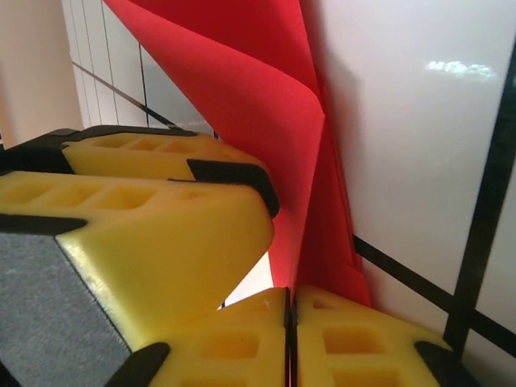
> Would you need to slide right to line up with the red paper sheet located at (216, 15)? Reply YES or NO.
NO.
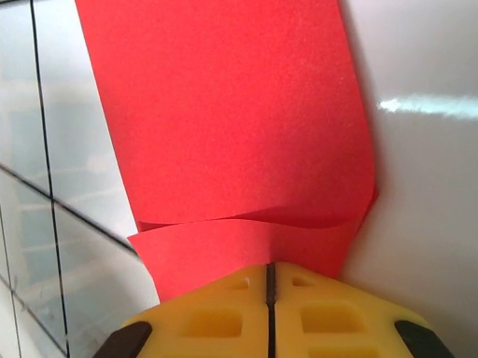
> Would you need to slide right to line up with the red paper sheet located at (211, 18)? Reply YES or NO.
NO.
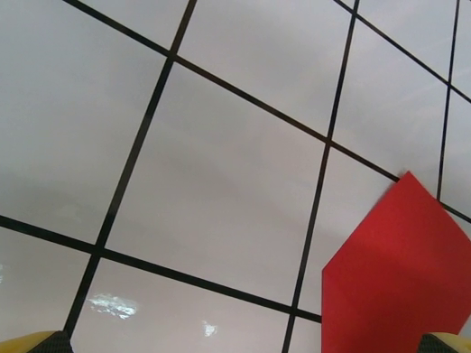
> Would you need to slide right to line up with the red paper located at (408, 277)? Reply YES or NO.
YES.
